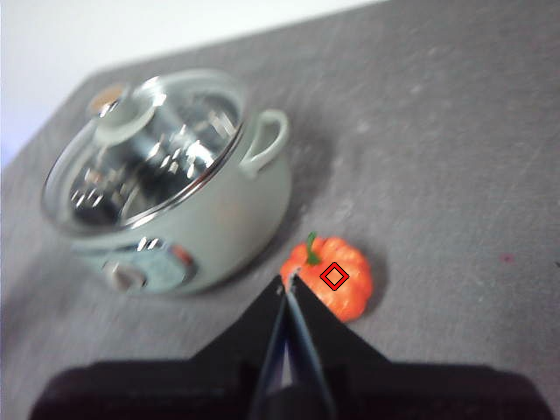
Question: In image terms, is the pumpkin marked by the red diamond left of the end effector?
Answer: no

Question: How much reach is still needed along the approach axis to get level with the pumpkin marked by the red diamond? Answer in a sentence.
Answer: Only counting the approach direction, the pumpkin marked by the red diamond is forward of the fingertip plane by 17.2 centimetres.

